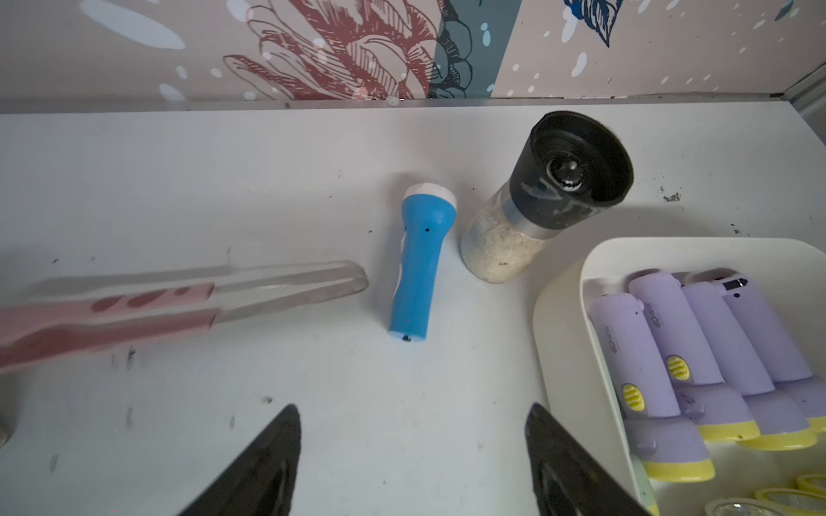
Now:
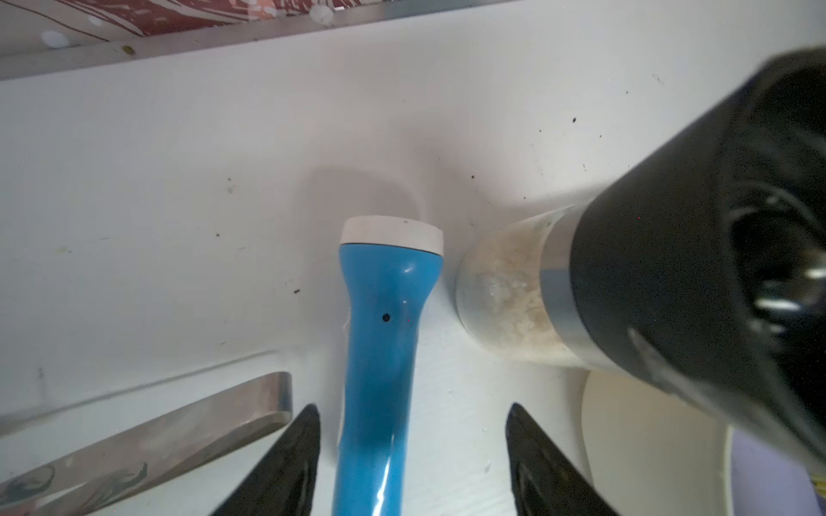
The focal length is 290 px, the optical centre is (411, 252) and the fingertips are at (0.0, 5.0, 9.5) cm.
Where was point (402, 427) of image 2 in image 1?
[430, 282]
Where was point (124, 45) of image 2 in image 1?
[286, 102]
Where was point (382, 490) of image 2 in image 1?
[419, 308]
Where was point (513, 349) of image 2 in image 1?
[490, 251]
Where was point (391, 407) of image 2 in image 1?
[426, 271]
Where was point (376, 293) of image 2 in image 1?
[422, 219]
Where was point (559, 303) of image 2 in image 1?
[511, 211]
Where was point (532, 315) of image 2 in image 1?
[501, 232]
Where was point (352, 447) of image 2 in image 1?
[405, 288]
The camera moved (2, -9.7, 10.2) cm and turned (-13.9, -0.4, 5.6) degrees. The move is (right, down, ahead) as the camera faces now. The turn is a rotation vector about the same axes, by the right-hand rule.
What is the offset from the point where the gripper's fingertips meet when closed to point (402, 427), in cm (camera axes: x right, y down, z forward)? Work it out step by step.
Match in image 1: (430, 282)
Lens distortion: small
Corrected for the turn = (430, 282) rotated by (13.9, 0.4, -5.6) degrees = (432, 209)
Shift in y = 209 - 427 = -218 px
Pixels from centre = 209 - 252 = -43 px
Depth = (focal length × move down - pixels from centre × move ahead) / shift = (290 × (-9.7) - (-43) × 10.2) / (-218) = (-2813 - (-438.6)) / (-218) = -2374.4 / (-218) = 10.9 cm
Right of the camera ≈ -0.3 cm
Down from the camera ≈ 6.2 cm
From the fingertips = (right, down, depth) - fingertips = (-0.3, 6.2, 10.9) - (0.0, 5.0, 9.5) = (-0.3, 1.2, 1.4) cm
Would the fingertips close on that exact spot? maybe
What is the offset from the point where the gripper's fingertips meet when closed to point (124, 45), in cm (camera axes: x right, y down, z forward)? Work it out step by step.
Match in image 1: (286, 102)
Lens distortion: small
Corrected for the turn = (286, 102) rotated by (13.9, 0.4, -5.6) degrees = (247, 15)
Shift in x = 247 - 124 = 123 px
Pixels from centre = 247 - 411 = -164 px
Depth = (focal length × move right - pixels from centre × move ahead) / shift = (290 × 2 - (-164) × 10.2) / 123 = (580 - (-1672.8)) / 123 = 2252.8 / 123 = 18.3 cm
Right of the camera ≈ -18.2 cm
Down from the camera ≈ -12.3 cm
From the fingertips = (right, down, depth) - fingertips = (-18.2, -12.3, 18.3) - (0.0, 5.0, 9.5) = (-18.2, -17.3, 8.8) cm
Would the fingertips close on that exact spot? no
